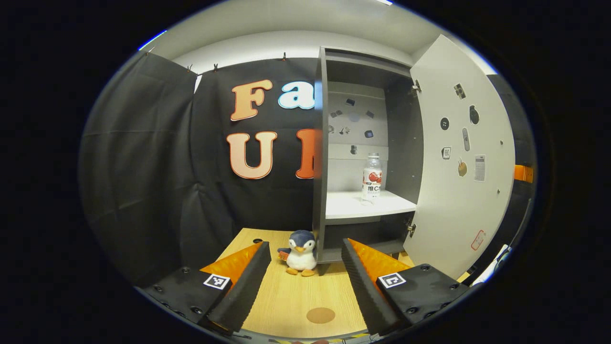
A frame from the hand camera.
Compute the depth of the surface at [407, 138] in camera coordinates.
a) 50.1 cm b) 105.0 cm c) 23.9 cm d) 220.2 cm
a
does the camera sit more than 200 cm from the surface at [240, 137]
a) Yes b) No
b
Need the closer of the surface at [217, 188] and the surface at [186, 209] to the camera.
a) the surface at [217, 188] b) the surface at [186, 209]
b
From this vantage point, how far off is the surface at [248, 101]?
a) 181.1 cm b) 82.7 cm c) 396.6 cm d) 868.5 cm
b
Is the separation between the surface at [253, 123] and the camera under 60 cm?
a) Yes b) No
b
